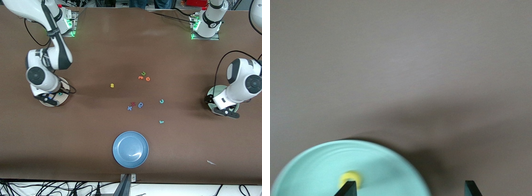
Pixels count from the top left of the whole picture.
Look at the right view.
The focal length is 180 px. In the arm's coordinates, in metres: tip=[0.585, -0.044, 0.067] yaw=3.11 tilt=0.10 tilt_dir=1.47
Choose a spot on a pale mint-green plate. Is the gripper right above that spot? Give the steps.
Pale mint-green plate: at (313, 179)
Going straight down, the gripper lands at: (415, 152)
Offset right in the picture ~ -0.134 m
Offset up in the picture ~ -0.032 m
Picture right, in the arm's axes = (cos(yaw), sin(yaw)) = (cos(3.11), sin(3.11)) = (-1.000, 0.032)
Picture up, in the arm's axes = (-sin(yaw), cos(yaw)) = (-0.032, -1.000)
Move = offset right * picture right + offset up * picture up = -0.134 * (-1.000, 0.032) + (-0.032) * (-0.032, -1.000) = (0.135, 0.028) m
New position = tip + move = (0.585, -0.044) + (0.135, 0.028) = (0.720, -0.016) m
Length of the move = sqrt(0.135**2 + 0.028**2) = 0.138 m
Lined up (within 0.02 m)? 0.138 >= 0.02, so no
